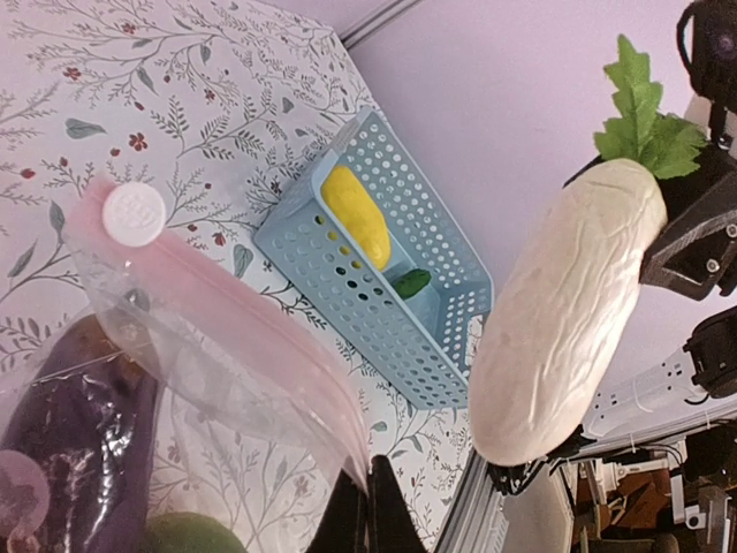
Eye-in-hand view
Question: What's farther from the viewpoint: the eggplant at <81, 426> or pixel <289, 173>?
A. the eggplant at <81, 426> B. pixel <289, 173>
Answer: B

